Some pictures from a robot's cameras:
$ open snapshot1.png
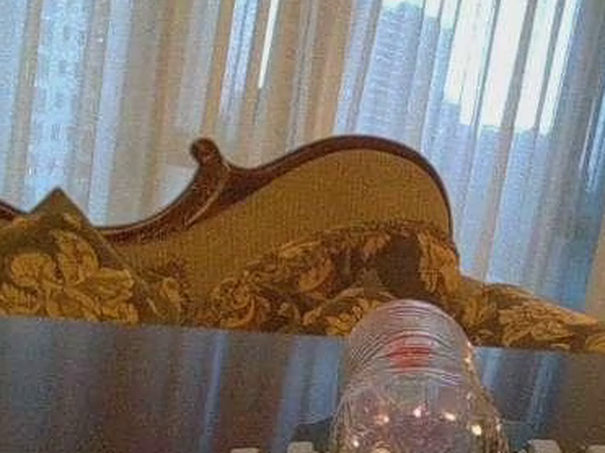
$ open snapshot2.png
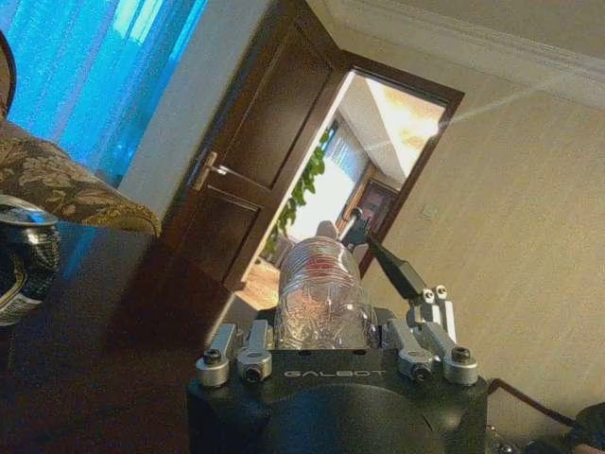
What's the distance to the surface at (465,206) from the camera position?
About 2.32 metres from the camera.

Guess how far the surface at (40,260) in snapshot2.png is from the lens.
It's 0.31 metres away.

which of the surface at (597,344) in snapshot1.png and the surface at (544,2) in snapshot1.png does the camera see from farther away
I think the surface at (544,2) in snapshot1.png.

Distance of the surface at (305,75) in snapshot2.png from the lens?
Estimated at 2.37 metres.

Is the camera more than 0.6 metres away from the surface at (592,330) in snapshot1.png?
Yes

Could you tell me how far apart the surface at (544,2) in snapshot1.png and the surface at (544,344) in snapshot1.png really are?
It's about 1.96 metres.

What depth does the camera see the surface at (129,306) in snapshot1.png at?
About 1.32 metres.

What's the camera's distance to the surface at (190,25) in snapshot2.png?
Looks like 2.74 metres.

